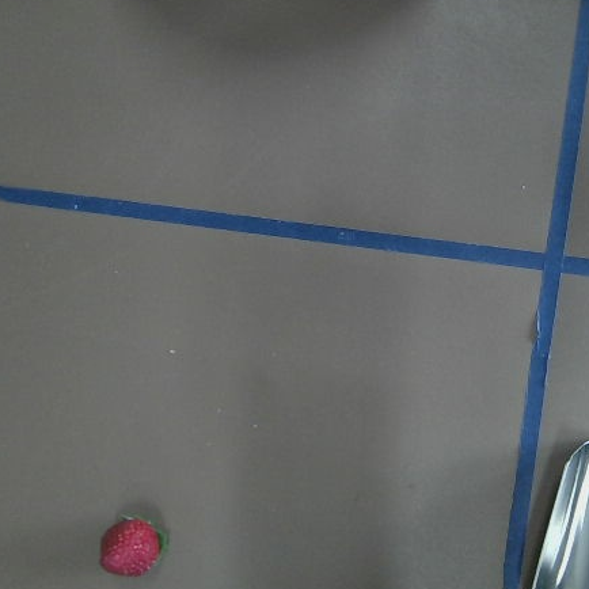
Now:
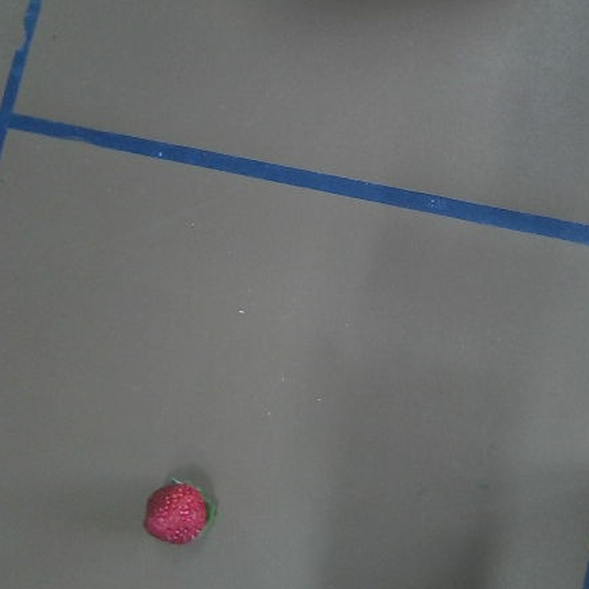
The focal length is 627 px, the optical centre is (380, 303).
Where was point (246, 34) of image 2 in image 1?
[148, 85]
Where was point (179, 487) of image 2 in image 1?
[130, 523]
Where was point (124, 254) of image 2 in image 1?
[50, 306]
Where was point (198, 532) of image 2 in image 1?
[153, 562]
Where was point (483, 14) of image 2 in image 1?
[372, 57]
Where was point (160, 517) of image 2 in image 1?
[115, 554]
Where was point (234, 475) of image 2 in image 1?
[182, 504]
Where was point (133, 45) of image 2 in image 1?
[36, 100]
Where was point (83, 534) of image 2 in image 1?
[41, 577]
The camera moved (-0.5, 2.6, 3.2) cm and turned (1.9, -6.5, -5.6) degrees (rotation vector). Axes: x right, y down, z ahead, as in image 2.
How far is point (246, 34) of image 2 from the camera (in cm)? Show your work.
Same point in image 1: (148, 85)
Lens distortion: small
With the camera's turn undone = (148, 85) rotated by (-1.9, 6.5, 5.6) degrees = (248, 97)
Parallax in y = 97 - 34 = 63 px
Pixels from centre = 97 - 303 = -206 px
Depth = (focal length · move down - pixels from centre · move ahead) / parallax = (627 · 2.6 - (-206) · 3.2) / 63 = (1630.2 - (-659.2)) / 63 = 2289.4 / 63 = 36.3 cm
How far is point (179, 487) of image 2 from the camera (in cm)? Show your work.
Same point in image 1: (130, 523)
Lens distortion: small
With the camera's turn undone = (130, 523) rotated by (-1.9, 6.5, 5.6) degrees = (186, 516)
Parallax in y = 516 - 487 = 29 px
Pixels from centre = 516 - 303 = 213 px
Depth = (focal length · move down - pixels from centre · move ahead) / parallax = (627 · 2.6 - 213 · 3.2) / 29 = (1630.2 - 681.6) / 29 = 948.6 / 29 = 32.7 cm
